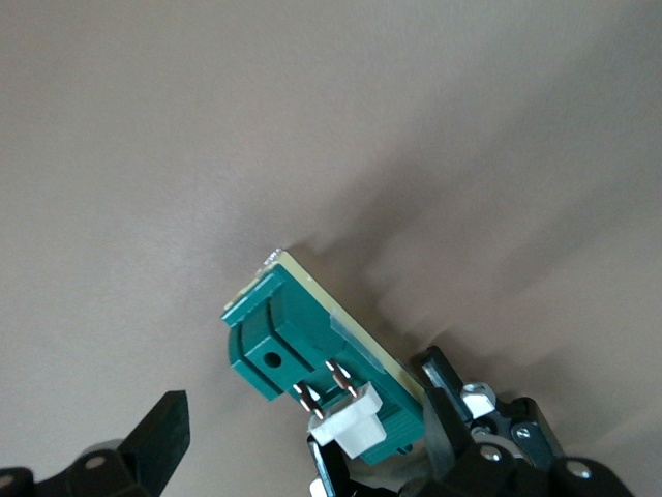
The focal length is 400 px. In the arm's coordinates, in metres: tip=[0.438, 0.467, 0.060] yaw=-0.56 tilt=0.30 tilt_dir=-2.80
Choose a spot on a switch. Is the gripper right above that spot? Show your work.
Switch: at (300, 347)
Where the gripper would land: (317, 365)
Offset right in the image ≈ -0.007 m
Offset up in the image ≈ 0.010 m
Image right, in the arm's axes = (cos(yaw), sin(yaw)) = (cos(-0.56), sin(-0.56)) = (0.847, -0.531)
Image up, in the arm's axes = (-sin(yaw), cos(yaw)) = (0.531, 0.847)
Move = offset right * image right + offset up * image up = -0.007 * (0.847, -0.531) + 0.010 * (0.531, 0.847) = (-0.001, 0.012) m
Goal = tip + move = (0.438, 0.467) + (-0.001, 0.012) = (0.437, 0.479) m
Length of the move = sqrt((-0.001)^2 + 0.012^2) = 0.012 m
Lined up (within 0.02 m)? 0.012 < 0.02, so yes
